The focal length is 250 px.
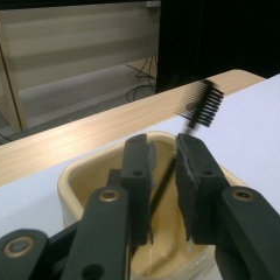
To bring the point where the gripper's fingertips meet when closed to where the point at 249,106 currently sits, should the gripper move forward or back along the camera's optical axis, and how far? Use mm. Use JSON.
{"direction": "forward", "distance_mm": 318}

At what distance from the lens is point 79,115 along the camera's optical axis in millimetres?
1657

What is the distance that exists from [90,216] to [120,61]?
5.697 ft

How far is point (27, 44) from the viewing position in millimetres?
1243

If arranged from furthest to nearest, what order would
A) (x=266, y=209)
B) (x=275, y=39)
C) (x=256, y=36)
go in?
(x=256, y=36)
(x=275, y=39)
(x=266, y=209)

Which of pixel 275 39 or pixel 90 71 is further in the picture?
pixel 90 71

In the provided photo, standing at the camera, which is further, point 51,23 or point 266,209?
point 51,23

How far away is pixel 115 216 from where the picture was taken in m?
0.064

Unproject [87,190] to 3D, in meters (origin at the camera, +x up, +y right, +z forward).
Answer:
(-0.029, -0.030, 0.146)

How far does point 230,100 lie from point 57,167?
0.315 meters

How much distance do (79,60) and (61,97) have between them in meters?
0.260

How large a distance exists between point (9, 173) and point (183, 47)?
1267mm

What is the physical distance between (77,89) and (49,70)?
26.1 centimetres

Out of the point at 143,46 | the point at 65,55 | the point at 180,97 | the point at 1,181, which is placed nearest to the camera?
the point at 1,181

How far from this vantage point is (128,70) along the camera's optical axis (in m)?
1.916

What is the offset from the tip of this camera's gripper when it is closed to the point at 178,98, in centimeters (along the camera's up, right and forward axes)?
(8.6, 6.3, 36.7)

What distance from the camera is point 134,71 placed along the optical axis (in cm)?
196.3

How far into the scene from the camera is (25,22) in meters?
1.186

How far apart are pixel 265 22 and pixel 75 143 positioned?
102.9 centimetres

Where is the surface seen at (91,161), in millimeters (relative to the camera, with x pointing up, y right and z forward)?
(-12, -27, 139)

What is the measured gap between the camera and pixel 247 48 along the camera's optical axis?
3.732 feet

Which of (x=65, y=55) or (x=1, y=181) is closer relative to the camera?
(x=1, y=181)

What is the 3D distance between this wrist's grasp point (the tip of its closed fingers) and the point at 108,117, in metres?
0.310

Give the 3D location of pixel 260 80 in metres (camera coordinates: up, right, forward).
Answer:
(0.133, 0.272, 0.571)

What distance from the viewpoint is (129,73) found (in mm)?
1935

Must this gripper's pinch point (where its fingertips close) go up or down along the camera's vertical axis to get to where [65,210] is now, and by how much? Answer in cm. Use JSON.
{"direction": "down", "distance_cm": 2.6}

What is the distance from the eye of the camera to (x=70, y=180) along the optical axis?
12.7 centimetres
